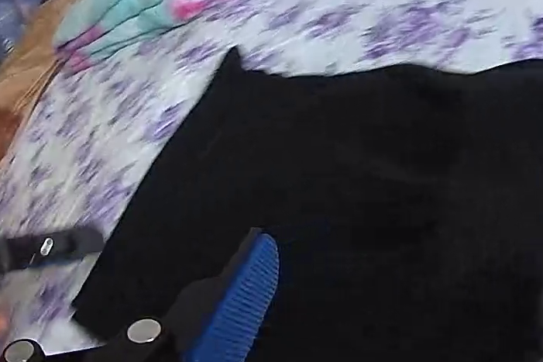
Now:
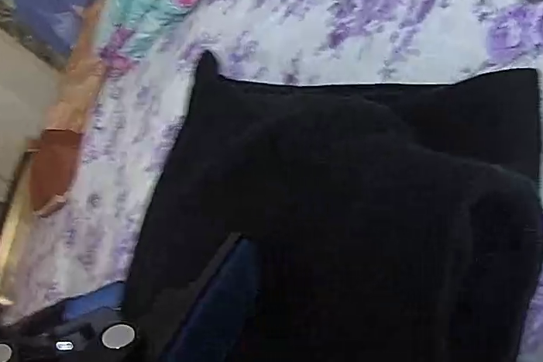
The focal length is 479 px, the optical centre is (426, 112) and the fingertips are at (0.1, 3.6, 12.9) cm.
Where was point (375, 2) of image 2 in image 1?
[412, 33]
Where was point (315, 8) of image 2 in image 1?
[347, 34]
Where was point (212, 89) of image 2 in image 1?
[235, 79]
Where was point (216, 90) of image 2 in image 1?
[240, 80]
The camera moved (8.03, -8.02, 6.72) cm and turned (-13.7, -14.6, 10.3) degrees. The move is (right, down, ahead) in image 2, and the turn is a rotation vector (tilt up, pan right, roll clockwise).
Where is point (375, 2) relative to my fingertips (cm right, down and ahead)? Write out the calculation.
Same point in image 1: (412, 33)
Lens distortion: small
With the camera's turn undone = (412, 33) rotated by (13.7, 14.6, -10.3) degrees = (513, -103)
Disparity in x = 513 - 375 = 138 px
Pixels from centre = 513 - 426 = 87 px
Depth = (focal length · move right - pixels from centre · move ahead) / disparity = (479 · 8.03 - 87 · 6.72) / 138 = (3846.37 - 584.64) / 138 = 3261.73 / 138 = 23.6 cm
Right of the camera = (x - centre x) · depth / focal length = (375 - 426) · 23.6 / 479 = -2.5 cm
Down from the camera = (y - centre y) · depth / focal length = (2 - 112) · 23.6 / 479 = -5.4 cm
From the fingertips = (right, down, depth) - fingertips = (-2.5, -5.4, 23.6) - (0.1, 3.6, 12.9) = (-2.6, -9.0, 10.7) cm
Between the fingers? no
